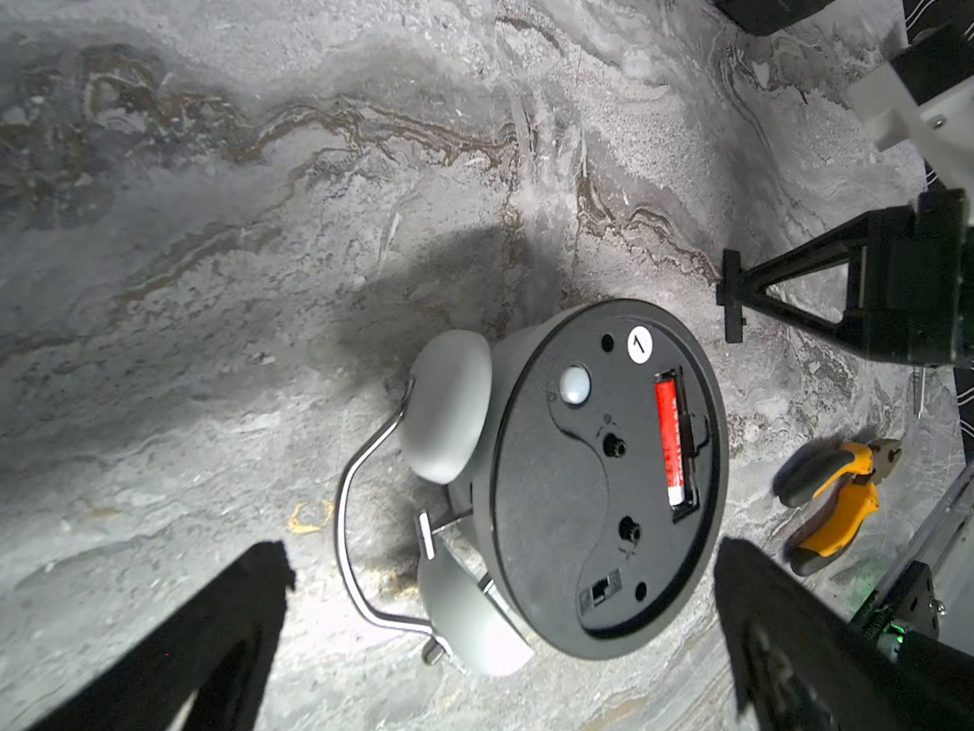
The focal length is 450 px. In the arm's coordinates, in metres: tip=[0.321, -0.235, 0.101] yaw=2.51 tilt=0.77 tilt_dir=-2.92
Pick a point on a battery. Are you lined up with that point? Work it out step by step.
Battery: pixel (671, 445)
Where the gripper would land, going straight down: (378, 474)
Offset right in the picture: about 0.101 m
Offset up in the picture: about 0.008 m
Picture right, in the arm's axes = (cos(yaw), sin(yaw)) = (cos(2.51), sin(2.51)) = (-0.807, 0.590)
Picture up, in the arm's axes = (-sin(yaw), cos(yaw)) = (-0.590, -0.807)
Move = offset right * picture right + offset up * picture up = 0.101 * (-0.807, 0.590) + 0.008 * (-0.590, -0.807) = (-0.086, 0.053) m
Goal = tip + move = (0.321, -0.235) + (-0.086, 0.053) = (0.235, -0.182) m
Length of the move = sqrt((-0.086)^2 + 0.053^2) = 0.101 m
Lined up (within 0.02 m)? 0.101 >= 0.02, so no
